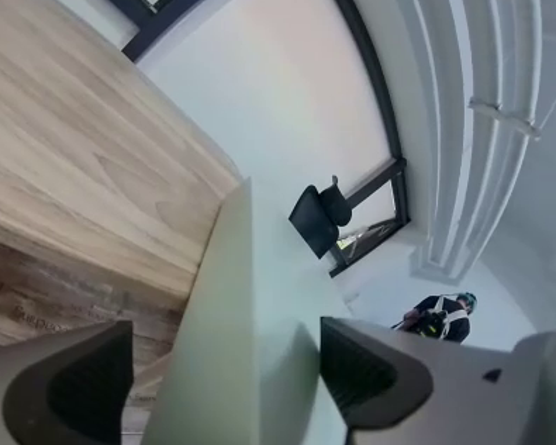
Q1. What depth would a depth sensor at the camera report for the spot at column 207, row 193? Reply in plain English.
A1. 274 mm, roughly.

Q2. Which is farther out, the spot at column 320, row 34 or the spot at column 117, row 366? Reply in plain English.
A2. The spot at column 320, row 34 sits farther back.

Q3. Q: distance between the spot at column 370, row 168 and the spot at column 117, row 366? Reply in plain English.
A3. Approximately 1741 mm.

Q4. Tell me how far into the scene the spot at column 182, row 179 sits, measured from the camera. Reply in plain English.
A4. 225 mm, roughly.

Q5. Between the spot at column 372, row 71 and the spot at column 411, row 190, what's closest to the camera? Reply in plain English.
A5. It's the spot at column 372, row 71.

